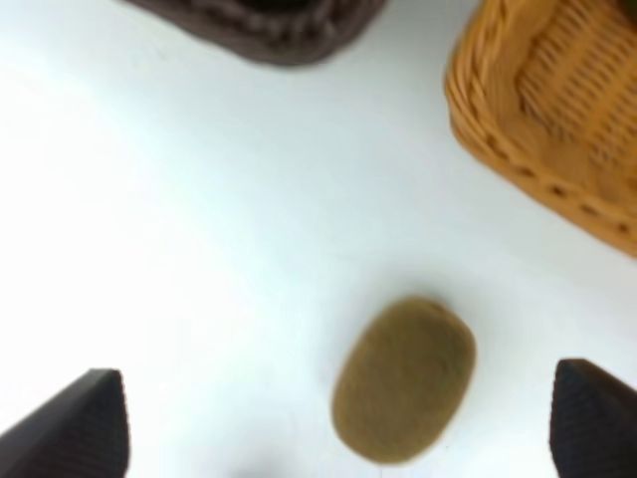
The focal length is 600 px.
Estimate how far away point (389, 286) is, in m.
0.315
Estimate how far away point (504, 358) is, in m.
0.319
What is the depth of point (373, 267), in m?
0.314
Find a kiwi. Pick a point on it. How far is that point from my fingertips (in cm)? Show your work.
Where the fingertips would meet: pixel (339, 397), depth: about 12.0 cm
Kiwi: pixel (403, 378), depth: about 27.8 cm
Ahead = object depth - fingertip depth = 27.8 - 12.0 = 15.8 cm
Right of the fingertips: about 3.6 cm
Down from the fingertips: about 3.2 cm
Total distance = sqrt(ahead^2 + right^2 + down^2) = sqrt(15.8^2 + 3.6^2 + 3.2^2) = 16.5 cm
